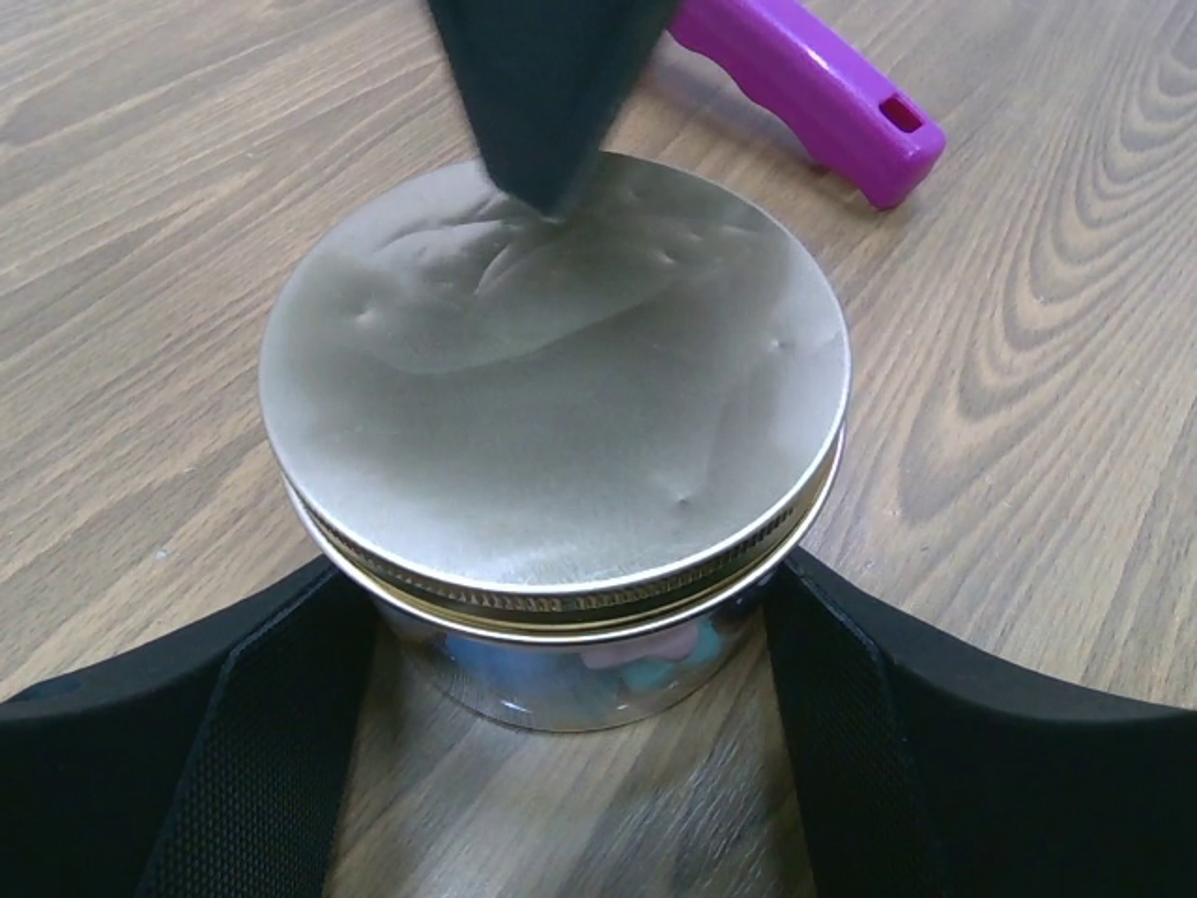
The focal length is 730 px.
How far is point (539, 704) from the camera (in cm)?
12.0
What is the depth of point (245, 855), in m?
0.089
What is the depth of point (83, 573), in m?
0.151
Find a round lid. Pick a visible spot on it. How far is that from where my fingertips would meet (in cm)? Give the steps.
Where the fingertips would meet: pixel (572, 550), depth ≈ 14.9 cm
Round lid: pixel (571, 416), depth ≈ 9.4 cm
Forward = object depth − fingertip depth = 9.4 − 14.9 = -5.5 cm
Right of the fingertips ≈ 0.2 cm
Down from the fingertips ≈ -2.4 cm
Total distance = √(forward² + right² + down²) = √((-5.5)² + 0.2² + (-2.4)²) = 6.0 cm
